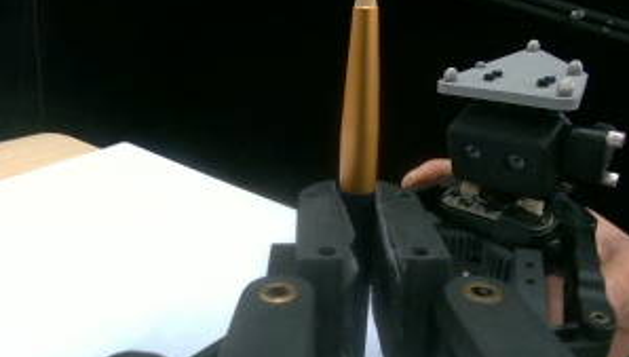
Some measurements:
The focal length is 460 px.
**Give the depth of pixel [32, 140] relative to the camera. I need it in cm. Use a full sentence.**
The camera is separated from pixel [32, 140] by 53.4 cm.

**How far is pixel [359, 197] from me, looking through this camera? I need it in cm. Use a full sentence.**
Looking through the camera, pixel [359, 197] is about 10.2 cm away.

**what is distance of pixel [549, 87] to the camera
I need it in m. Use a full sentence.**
The camera is separated from pixel [549, 87] by 0.191 m.

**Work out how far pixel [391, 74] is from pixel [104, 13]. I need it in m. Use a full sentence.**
The vector from pixel [391, 74] to pixel [104, 13] has a length of 0.831 m.

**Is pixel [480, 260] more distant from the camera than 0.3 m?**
No.

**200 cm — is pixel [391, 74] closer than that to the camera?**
Yes.

